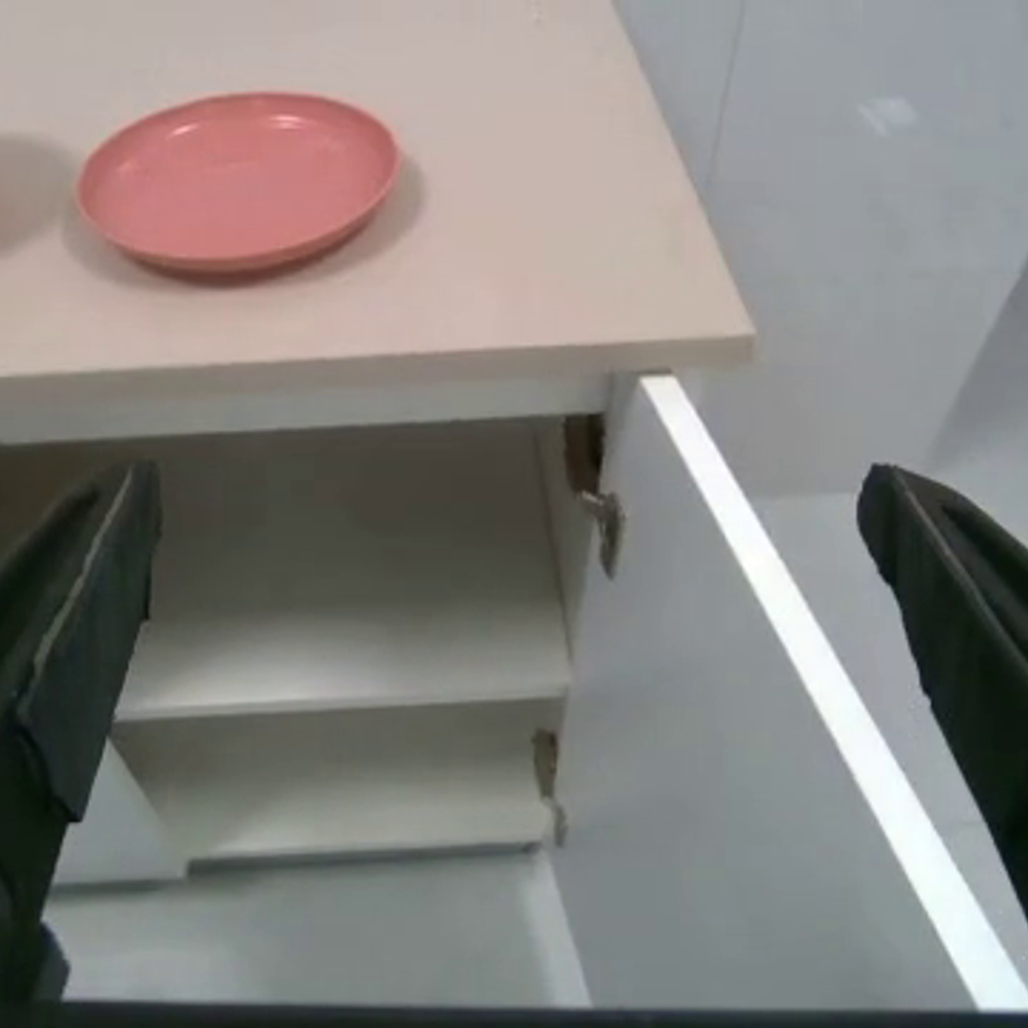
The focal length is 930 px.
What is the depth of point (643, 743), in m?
0.561
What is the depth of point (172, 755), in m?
0.988
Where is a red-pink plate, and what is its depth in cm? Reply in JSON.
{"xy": [238, 181], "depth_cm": 53.3}
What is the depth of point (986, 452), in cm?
143.9
